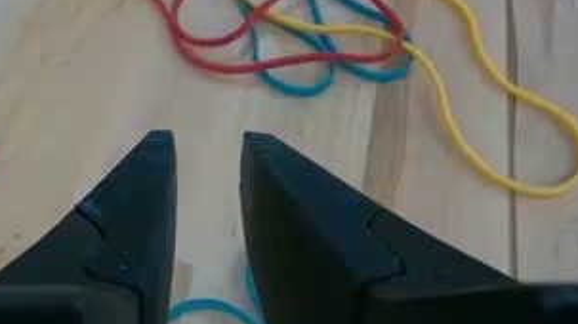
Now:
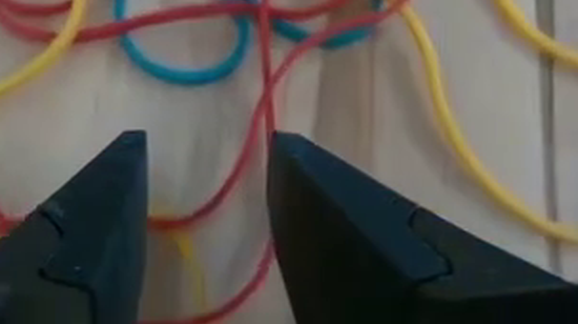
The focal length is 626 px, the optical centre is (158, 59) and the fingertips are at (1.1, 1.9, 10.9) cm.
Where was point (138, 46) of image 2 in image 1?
[266, 70]
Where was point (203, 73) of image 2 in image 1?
[306, 89]
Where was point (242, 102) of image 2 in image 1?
[330, 108]
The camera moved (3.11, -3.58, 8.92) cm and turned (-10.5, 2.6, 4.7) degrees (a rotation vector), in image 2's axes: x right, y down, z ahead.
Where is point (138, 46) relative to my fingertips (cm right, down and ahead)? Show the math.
Match in image 1: (266, 70)
Lens distortion: small
Corrected for the turn = (266, 70) rotated by (10.5, -2.6, -4.7) degrees = (234, -53)
Disparity in y = -53 - 46 = -99 px
Pixels from centre = -53 - 59 = -112 px
Depth = (focal length · move down - pixels from centre · move ahead) / disparity = (626 · (-3.58) - (-112) · 8.92) / (-99) = (-2241.08 - (-999.04)) / (-99) = -1242.04 / (-99) = 12.5 cm
Right of the camera = (x - centre x) · depth / focal length = (138 - 158) · 12.5 / 626 = -0.4 cm
Down from the camera = (y - centre y) · depth / focal length = (46 - 59) · 12.5 / 626 = -0.3 cm
Offset = (right, down, depth) - fingertips = (-0.4, -0.3, 12.5) - (1.1, 1.9, 10.9) = (-1.5, -2.2, 1.6) cm
Between the fingers? no
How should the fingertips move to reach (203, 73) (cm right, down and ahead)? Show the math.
Match in image 1: (306, 89)
Lens distortion: small
Corrected for the turn = (306, 89) rotated by (10.5, -2.6, -4.7) degrees = (275, -37)
Disparity in y = -37 - 73 = -110 px
Pixels from centre = -37 - 59 = -96 px
Depth = (focal length · move down - pixels from centre · move ahead) / disparity = (626 · (-3.58) - (-96) · 8.92) / (-110) = (-2241.08 - (-856.32)) / (-110) = -1384.76 / (-110) = 12.6 cm
Right of the camera = (x - centre x) · depth / focal length = (203 - 158) · 12.6 / 626 = 0.9 cm
Down from the camera = (y - centre y) · depth / focal length = (73 - 59) · 12.6 / 626 = 0.3 cm
Offset = (right, down, depth) - fingertips = (0.9, 0.3, 12.6) - (1.1, 1.9, 10.9) = (-0.2, -1.6, 1.7) cm
Between the fingers? no
